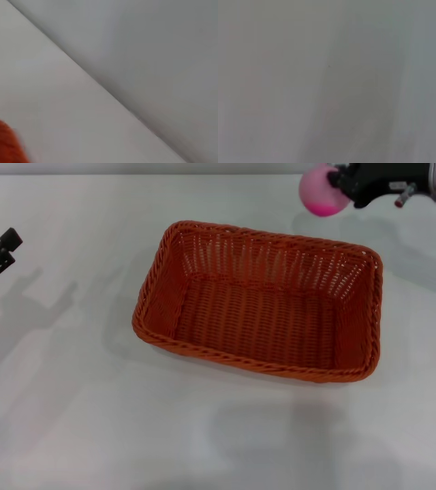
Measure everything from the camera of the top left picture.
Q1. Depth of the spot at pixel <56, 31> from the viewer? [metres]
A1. The depth is 0.635 metres.

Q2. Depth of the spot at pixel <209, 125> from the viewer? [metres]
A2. The depth is 0.407 metres.

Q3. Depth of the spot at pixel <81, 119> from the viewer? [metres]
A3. The depth is 0.484 metres.

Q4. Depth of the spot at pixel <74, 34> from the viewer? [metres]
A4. The depth is 0.592 metres.

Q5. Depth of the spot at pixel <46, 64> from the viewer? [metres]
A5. The depth is 0.596 metres.

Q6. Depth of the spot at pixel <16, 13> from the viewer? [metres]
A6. The depth is 0.729 metres.

